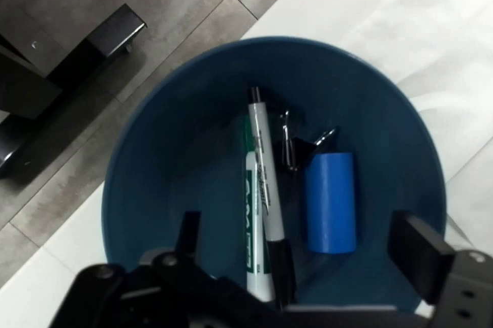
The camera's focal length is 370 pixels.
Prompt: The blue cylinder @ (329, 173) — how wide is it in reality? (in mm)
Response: 26 mm

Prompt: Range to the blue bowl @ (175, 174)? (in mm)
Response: 221 mm

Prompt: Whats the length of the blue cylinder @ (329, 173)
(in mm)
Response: 55 mm

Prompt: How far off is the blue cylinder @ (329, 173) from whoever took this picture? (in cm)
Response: 20.4 cm

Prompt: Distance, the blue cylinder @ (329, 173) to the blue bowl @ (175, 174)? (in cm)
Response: 8.8 cm

